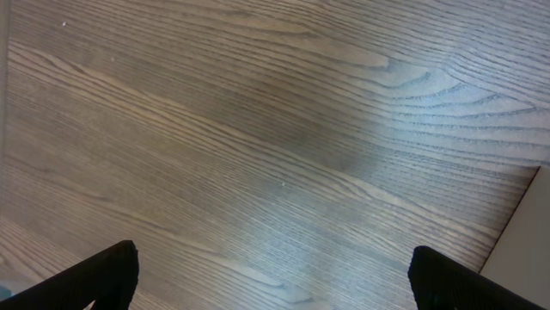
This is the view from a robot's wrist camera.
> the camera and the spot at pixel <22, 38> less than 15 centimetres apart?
No.
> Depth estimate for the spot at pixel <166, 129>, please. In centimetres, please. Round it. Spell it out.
Thirty-four centimetres.
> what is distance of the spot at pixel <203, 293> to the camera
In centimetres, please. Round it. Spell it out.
Thirty-eight centimetres.
